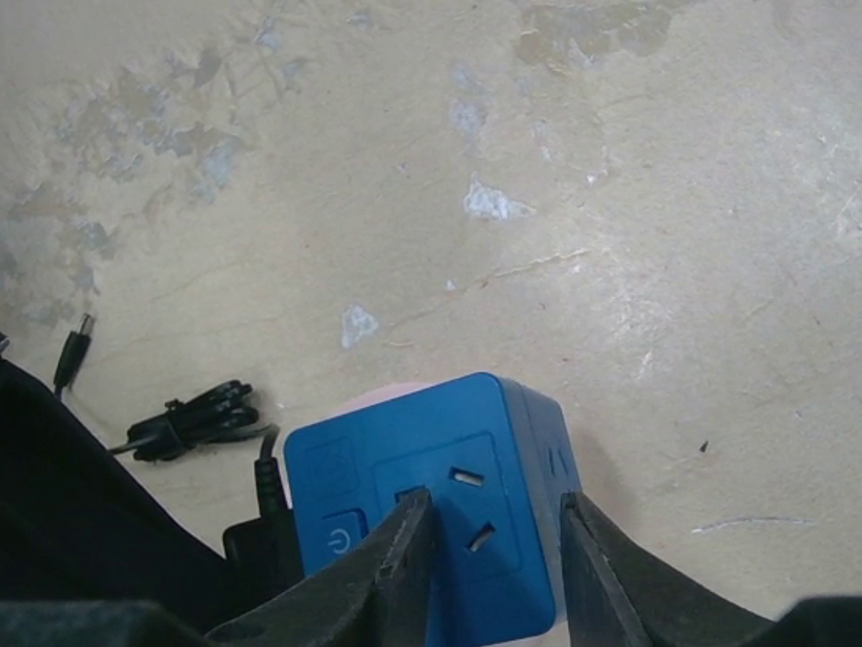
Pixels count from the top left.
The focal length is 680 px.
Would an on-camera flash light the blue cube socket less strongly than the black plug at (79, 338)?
no
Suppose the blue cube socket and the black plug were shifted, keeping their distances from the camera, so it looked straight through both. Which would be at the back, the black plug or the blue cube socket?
the black plug
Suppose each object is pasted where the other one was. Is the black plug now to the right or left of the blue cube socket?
right
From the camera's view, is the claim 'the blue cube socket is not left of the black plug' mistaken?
no
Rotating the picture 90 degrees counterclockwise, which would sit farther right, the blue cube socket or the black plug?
the blue cube socket
